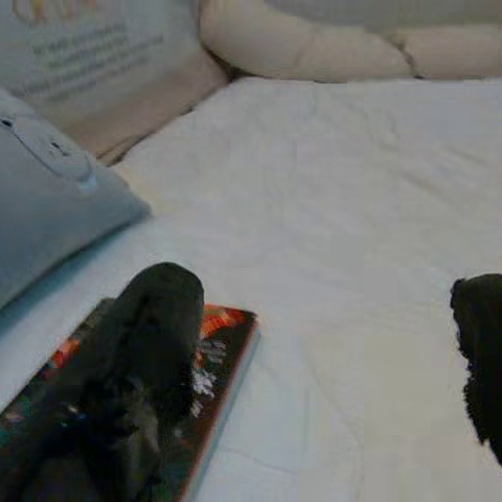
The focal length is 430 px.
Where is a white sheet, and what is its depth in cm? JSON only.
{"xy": [328, 209], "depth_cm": 52.5}
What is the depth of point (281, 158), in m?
0.664
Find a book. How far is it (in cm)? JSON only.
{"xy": [230, 329], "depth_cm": 33.1}
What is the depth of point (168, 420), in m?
0.076
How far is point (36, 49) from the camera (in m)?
0.596
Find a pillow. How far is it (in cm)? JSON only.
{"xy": [310, 44], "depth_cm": 102.4}
